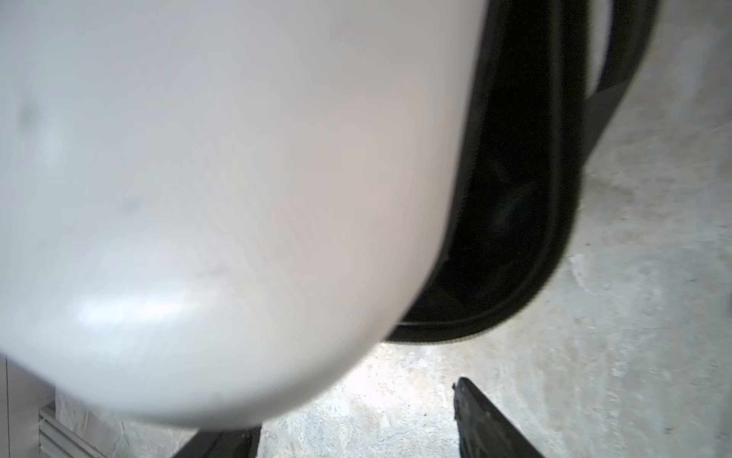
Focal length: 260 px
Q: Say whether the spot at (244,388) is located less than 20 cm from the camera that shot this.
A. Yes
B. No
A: A.
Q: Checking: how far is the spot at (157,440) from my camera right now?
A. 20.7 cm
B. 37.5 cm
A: B.
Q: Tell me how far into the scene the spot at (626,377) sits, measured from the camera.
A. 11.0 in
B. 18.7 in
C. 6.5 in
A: C.
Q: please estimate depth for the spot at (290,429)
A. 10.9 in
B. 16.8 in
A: A.
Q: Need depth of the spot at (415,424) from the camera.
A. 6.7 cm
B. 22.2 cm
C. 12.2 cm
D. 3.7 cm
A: B.
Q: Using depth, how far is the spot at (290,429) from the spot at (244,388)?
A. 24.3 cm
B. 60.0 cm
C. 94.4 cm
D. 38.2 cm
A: A.
